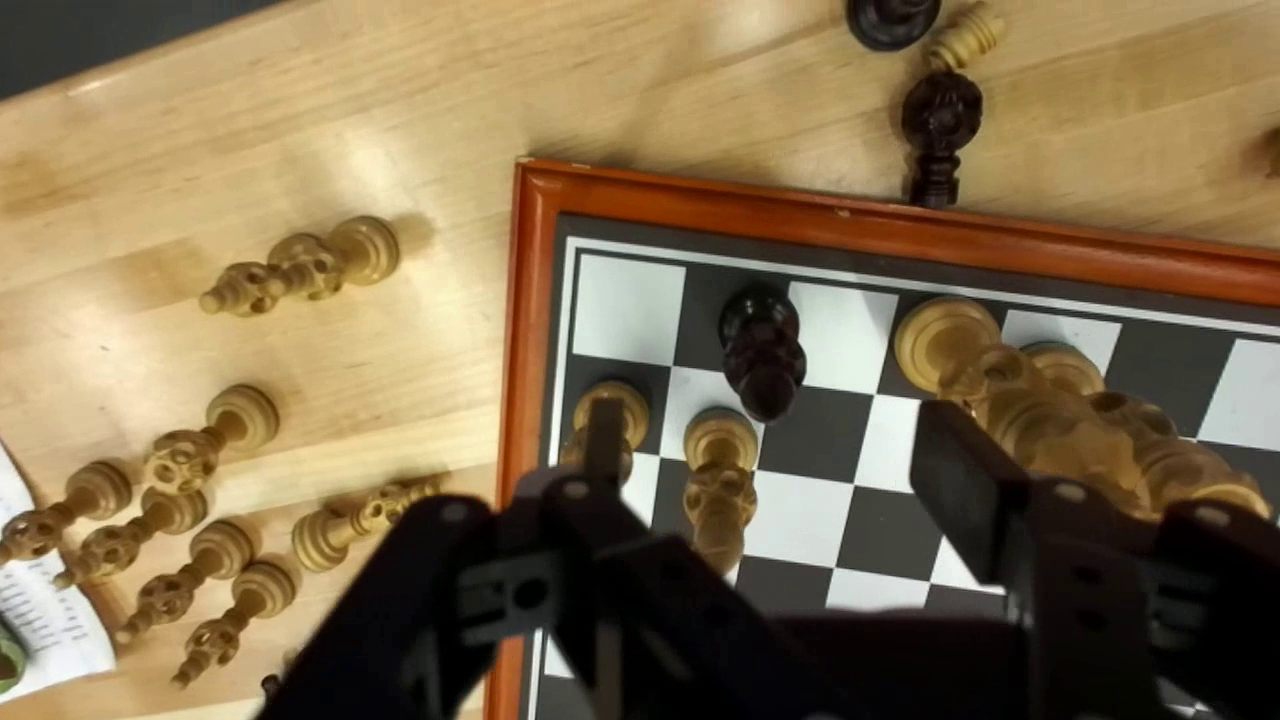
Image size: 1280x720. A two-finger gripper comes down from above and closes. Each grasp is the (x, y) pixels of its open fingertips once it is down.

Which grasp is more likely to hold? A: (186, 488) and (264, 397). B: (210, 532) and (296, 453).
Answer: A

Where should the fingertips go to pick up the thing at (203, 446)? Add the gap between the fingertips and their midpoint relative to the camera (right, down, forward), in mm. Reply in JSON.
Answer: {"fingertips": [[184, 395], [252, 482]], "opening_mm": 46, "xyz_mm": [-182, 34, 316]}

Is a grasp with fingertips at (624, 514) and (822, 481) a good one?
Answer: Yes

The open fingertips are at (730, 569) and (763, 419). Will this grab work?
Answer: Yes

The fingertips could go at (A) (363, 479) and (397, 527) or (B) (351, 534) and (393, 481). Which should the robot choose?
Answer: A

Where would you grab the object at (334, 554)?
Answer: [[353, 473], [390, 542]]

